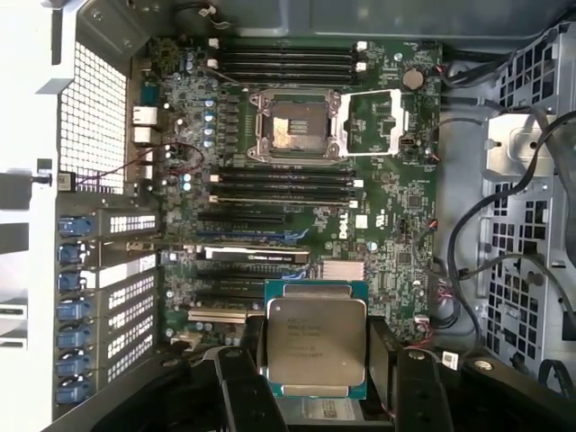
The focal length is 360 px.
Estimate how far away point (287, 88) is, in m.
0.364
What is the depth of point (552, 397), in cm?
8.8
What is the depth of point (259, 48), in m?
0.363
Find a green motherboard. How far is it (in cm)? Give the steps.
Location: (297, 168)
Endpoints: (157, 192), (435, 189)
Size in the image = sqrt((435 - 157)^2 + (192 - 189)^2) = 278 px
Physical size: about 28.9 cm
Distance from the camera = focal length * physical size / size in the image = 360 * 28.9 / 278 = 37.4 cm
